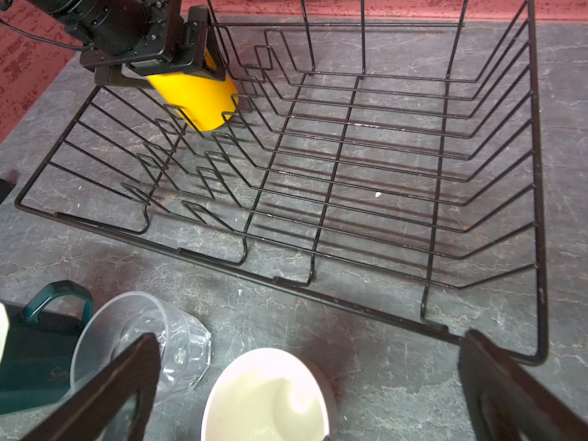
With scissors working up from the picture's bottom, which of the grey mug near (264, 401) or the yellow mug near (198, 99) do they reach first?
The grey mug
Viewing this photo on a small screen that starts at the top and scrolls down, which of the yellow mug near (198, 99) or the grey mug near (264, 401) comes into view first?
The yellow mug
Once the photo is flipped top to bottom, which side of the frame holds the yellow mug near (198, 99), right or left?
Left
